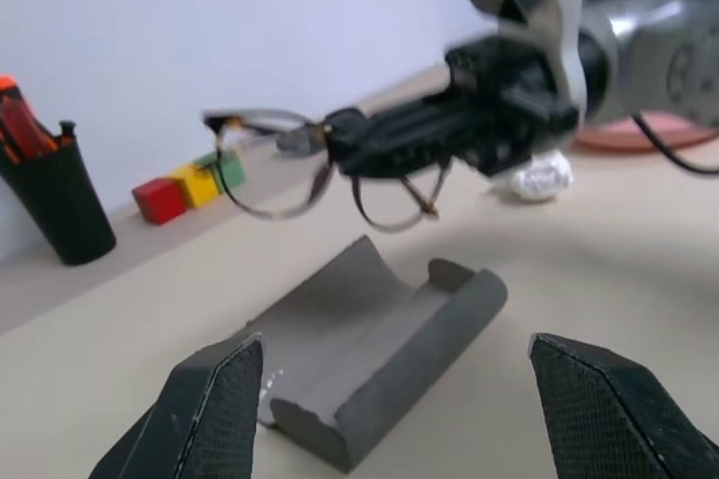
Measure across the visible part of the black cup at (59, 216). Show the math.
Real size ≈ 11.1 cm
Edge pixels: (36, 159), (79, 263)
Apparent size = √((79 - 36)² + (263 - 159)²) = 113 px
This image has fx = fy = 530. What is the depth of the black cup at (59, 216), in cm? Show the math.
Distance from the camera = focal length × real size / apparent size = 530 × 11.1 / 113 = 52.1 cm
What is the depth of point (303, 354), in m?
0.338
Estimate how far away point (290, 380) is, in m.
0.322
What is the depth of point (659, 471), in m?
0.062
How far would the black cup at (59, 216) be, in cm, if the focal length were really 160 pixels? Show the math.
Distance from the camera = focal length × real size / apparent size = 160 × 11.1 / 113 = 15.7 cm
